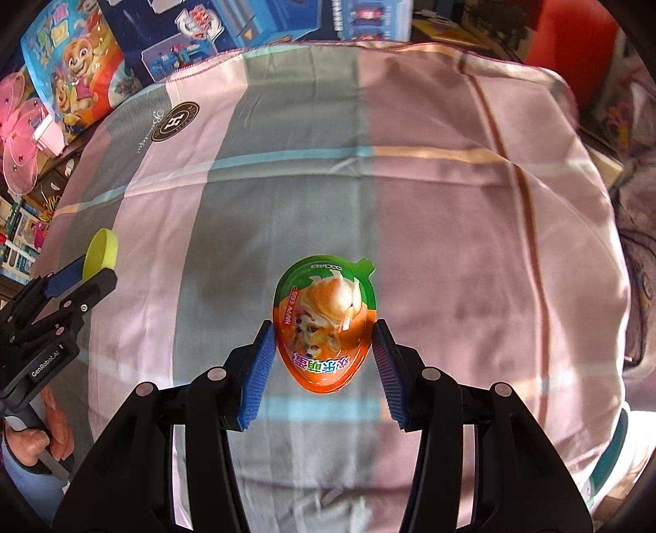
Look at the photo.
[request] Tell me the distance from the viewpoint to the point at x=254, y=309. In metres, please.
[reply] 0.172
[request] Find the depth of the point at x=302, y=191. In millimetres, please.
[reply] 200
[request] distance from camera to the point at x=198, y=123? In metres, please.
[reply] 0.259
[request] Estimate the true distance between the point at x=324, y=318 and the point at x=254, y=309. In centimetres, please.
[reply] 8.5
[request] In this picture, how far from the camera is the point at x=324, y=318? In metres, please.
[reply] 0.103
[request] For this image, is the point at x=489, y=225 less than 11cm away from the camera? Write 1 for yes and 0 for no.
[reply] 0
